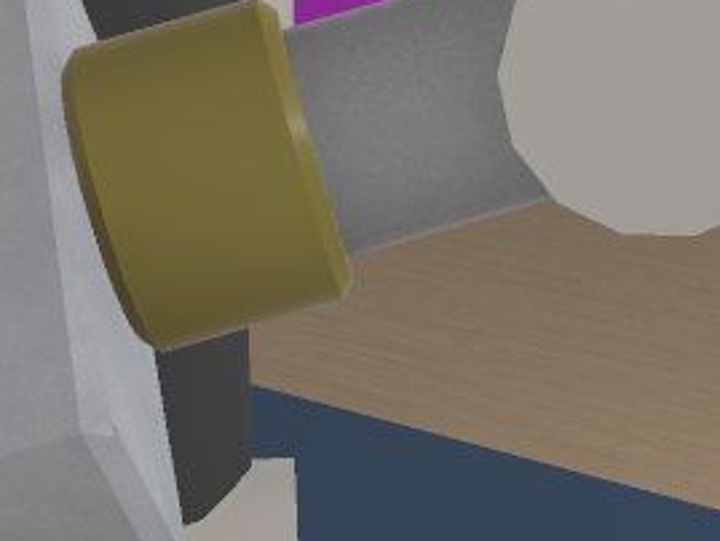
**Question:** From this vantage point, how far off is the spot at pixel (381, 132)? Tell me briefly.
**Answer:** The depth is 13.8 inches.

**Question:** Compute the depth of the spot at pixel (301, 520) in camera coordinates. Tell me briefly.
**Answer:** Its depth is about 42.0 inches.

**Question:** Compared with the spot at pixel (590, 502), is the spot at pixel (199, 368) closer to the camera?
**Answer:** yes

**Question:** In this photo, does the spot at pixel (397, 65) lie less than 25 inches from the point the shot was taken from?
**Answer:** yes

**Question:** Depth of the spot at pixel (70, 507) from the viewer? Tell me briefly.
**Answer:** 12.6 inches or so.

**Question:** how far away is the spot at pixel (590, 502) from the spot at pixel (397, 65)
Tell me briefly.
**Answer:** About 30.1 inches apart.

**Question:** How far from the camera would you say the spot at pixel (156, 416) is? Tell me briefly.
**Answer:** Estimated at 14.2 inches.

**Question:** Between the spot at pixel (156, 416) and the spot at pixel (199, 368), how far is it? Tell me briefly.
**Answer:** 10.3 inches

